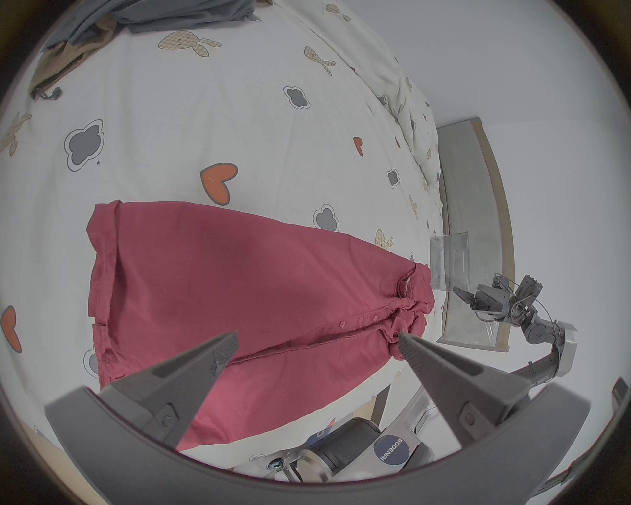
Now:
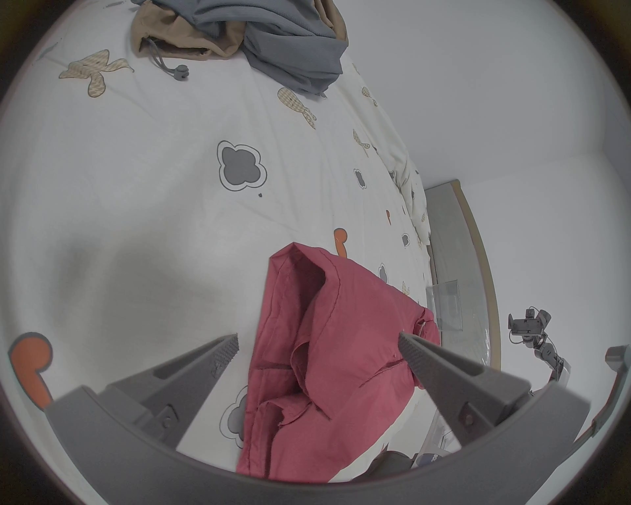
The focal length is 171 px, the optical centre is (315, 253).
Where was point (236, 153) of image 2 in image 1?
[84, 134]
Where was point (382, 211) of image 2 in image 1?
[344, 139]
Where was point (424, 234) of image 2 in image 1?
[431, 175]
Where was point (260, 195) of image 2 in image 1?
[98, 163]
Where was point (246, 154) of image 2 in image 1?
[92, 129]
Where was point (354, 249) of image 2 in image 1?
[251, 189]
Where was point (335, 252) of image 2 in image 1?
[203, 196]
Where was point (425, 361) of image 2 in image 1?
on the gripper
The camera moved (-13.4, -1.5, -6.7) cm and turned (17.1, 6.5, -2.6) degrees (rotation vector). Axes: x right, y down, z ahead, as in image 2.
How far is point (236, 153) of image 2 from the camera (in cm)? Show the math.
In image 1: (84, 134)
Lens distortion: too large to triangulate
Depth by eye ≈ 11.6 cm
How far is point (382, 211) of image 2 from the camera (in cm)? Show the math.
In image 1: (344, 139)
Lens distortion: too large to triangulate
Depth by eye ≈ 38.0 cm
